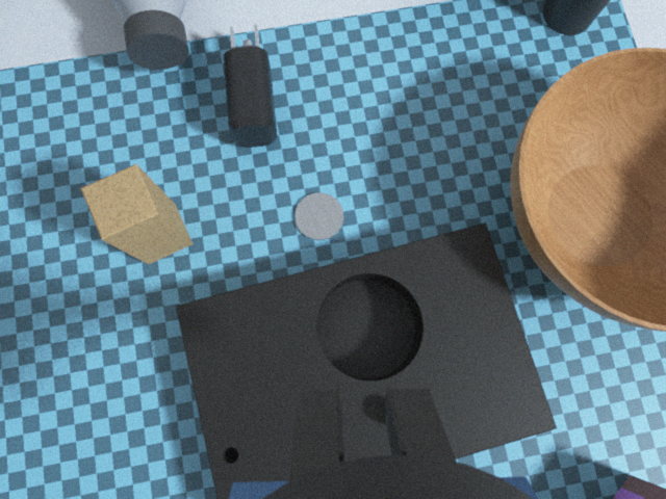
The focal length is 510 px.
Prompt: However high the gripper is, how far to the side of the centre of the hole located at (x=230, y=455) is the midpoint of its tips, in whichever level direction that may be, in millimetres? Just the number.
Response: 60

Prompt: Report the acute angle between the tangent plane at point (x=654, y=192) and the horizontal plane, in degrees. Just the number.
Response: 36

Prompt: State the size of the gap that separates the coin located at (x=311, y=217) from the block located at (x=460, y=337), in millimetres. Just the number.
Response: 17

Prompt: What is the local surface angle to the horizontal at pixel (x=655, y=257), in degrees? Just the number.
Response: 36

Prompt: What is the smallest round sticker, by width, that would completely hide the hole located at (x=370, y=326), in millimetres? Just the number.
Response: 50

